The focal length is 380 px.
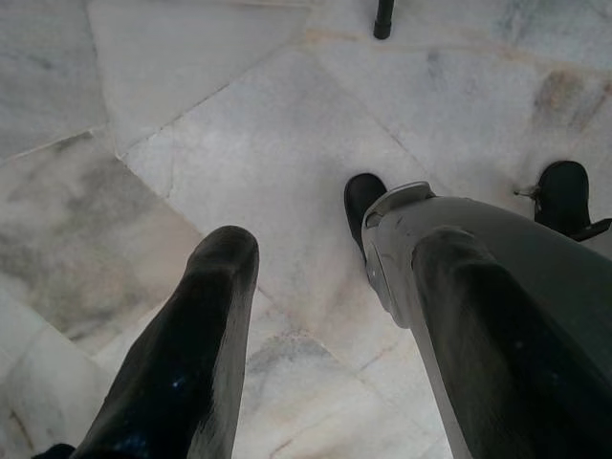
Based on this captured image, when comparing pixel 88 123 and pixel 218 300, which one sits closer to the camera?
pixel 218 300

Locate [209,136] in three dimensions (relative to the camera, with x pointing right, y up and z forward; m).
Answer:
(-0.147, 0.145, 0.575)

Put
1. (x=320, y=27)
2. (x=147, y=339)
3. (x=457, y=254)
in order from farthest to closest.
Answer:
1. (x=320, y=27)
2. (x=457, y=254)
3. (x=147, y=339)

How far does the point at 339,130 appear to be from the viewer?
0.573m

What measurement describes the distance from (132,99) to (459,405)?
2.012 feet

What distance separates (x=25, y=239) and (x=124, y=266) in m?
0.170

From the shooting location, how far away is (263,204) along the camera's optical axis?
594 mm

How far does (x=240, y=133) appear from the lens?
573 millimetres

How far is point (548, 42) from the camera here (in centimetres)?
53.9

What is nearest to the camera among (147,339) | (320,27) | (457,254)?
(147,339)

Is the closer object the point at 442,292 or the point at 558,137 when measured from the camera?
the point at 442,292

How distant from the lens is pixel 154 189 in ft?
1.943

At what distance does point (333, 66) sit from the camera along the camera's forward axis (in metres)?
0.552

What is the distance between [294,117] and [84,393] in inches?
23.35

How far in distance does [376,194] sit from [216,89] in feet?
0.918

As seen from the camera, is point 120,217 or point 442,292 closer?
point 442,292

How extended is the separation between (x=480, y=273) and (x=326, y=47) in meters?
0.543

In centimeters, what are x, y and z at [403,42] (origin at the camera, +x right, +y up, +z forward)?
(13.5, 27.2, 54.5)

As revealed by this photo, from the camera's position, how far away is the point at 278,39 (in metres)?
0.545

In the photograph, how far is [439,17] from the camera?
21.14 inches

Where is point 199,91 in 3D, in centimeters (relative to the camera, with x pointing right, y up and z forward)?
(-15.9, 20.9, 56.2)

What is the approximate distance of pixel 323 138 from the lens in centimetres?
57.5

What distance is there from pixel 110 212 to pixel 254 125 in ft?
0.871
